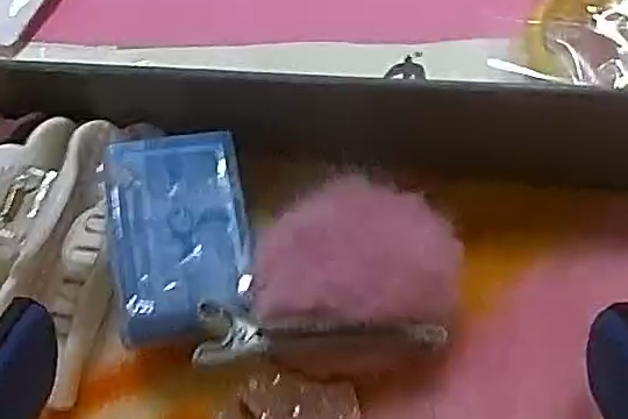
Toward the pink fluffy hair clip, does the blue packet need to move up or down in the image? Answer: down
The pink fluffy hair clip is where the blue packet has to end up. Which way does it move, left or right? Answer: right
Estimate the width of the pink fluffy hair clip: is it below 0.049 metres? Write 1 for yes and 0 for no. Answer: 1
